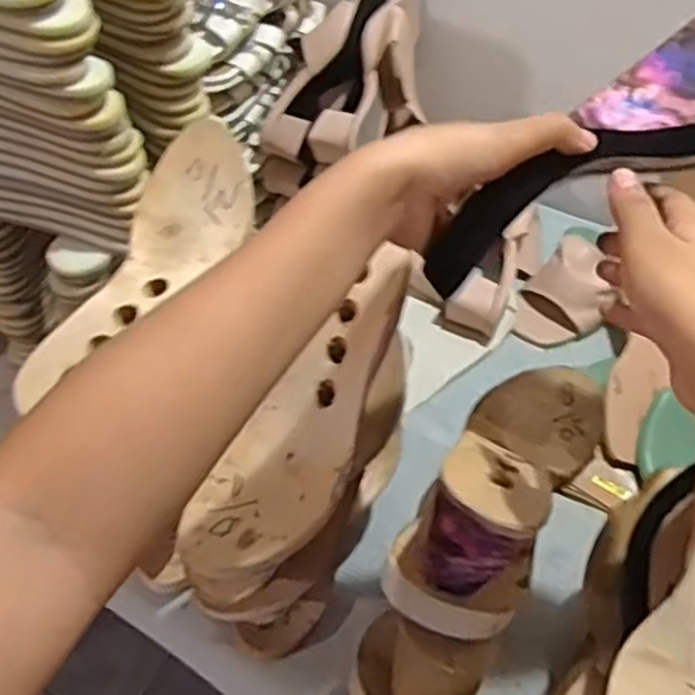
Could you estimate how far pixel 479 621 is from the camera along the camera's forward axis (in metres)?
0.482

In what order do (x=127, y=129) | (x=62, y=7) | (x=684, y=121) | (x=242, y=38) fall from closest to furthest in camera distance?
(x=684, y=121)
(x=62, y=7)
(x=127, y=129)
(x=242, y=38)

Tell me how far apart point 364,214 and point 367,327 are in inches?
7.13

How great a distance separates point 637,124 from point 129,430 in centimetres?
29.9

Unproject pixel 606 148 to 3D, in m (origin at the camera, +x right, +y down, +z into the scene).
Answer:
(0.135, -0.105, 0.413)

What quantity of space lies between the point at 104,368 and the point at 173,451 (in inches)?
1.61

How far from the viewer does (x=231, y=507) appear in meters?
0.525

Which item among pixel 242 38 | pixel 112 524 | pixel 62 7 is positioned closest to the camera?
pixel 112 524

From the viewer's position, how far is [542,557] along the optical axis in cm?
75.0

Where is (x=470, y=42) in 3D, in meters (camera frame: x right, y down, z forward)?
(0.146, -0.361, 0.908)

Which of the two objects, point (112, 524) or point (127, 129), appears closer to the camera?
point (112, 524)

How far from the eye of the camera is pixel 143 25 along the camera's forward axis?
571 mm

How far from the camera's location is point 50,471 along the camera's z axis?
0.277 m

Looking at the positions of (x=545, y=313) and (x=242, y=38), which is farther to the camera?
(x=545, y=313)

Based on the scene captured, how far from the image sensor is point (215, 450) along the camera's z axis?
0.322 m

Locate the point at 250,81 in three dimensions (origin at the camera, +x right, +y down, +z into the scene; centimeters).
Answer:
(-11.2, -30.8, 88.0)

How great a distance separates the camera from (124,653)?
127.6cm

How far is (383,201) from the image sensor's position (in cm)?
35.3

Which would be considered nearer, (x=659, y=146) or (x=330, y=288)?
(x=330, y=288)

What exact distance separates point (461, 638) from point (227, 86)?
1.953 feet

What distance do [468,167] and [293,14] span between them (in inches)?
23.70

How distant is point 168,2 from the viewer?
0.572 metres

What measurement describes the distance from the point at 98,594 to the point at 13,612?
0.039 m
